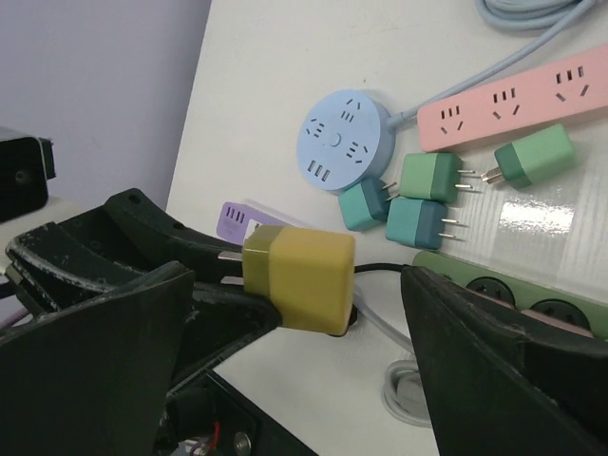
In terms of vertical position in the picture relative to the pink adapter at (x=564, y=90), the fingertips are further down.
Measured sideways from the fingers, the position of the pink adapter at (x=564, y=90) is 18.8 centimetres to the right.
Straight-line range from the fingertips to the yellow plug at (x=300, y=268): 0.4 centimetres.
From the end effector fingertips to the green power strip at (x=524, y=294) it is 19.9 centimetres.
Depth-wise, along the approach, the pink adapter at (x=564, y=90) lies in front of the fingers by 16.0 centimetres.
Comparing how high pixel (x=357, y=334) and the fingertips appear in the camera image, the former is lower.
